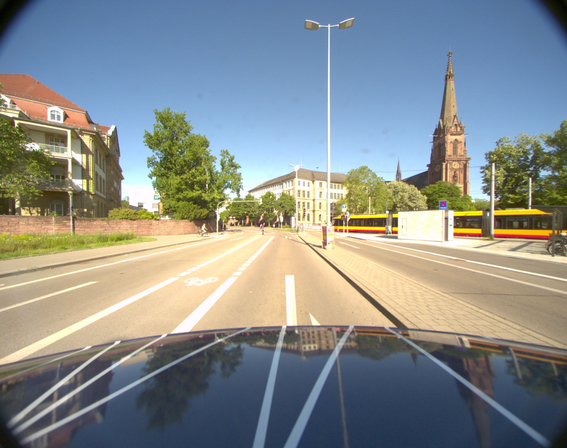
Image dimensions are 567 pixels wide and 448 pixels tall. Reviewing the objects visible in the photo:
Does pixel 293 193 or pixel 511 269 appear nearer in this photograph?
pixel 511 269

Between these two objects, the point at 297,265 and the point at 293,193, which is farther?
the point at 293,193

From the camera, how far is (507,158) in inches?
1645

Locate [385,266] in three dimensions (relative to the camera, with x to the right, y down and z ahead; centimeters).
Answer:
(394, 156, 778)

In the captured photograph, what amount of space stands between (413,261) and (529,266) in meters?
4.14

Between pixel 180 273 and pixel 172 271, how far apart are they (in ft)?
1.75

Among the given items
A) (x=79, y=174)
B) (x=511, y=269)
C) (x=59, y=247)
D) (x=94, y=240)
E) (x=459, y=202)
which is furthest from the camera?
(x=459, y=202)

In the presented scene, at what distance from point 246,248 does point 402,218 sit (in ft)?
51.2

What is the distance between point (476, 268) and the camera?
7688 millimetres

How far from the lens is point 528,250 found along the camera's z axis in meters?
12.6

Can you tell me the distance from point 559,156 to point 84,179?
7762 centimetres

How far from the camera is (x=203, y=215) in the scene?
31611mm

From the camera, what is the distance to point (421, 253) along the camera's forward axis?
11.6m

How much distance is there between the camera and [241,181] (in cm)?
3876

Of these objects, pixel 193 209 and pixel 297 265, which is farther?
pixel 193 209

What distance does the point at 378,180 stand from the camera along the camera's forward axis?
62319 millimetres

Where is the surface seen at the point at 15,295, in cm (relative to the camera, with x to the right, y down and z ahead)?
(-703, 181, 520)

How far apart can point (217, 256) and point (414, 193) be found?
76655 mm

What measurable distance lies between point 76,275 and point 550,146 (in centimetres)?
6947

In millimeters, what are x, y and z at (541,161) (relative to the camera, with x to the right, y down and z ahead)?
(47167, -11951, 36555)

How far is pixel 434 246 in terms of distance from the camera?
14.4 metres

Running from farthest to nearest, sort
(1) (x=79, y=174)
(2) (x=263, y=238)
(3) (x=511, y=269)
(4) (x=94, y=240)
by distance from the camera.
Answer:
(1) (x=79, y=174) > (2) (x=263, y=238) > (4) (x=94, y=240) > (3) (x=511, y=269)

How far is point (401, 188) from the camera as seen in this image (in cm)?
6534
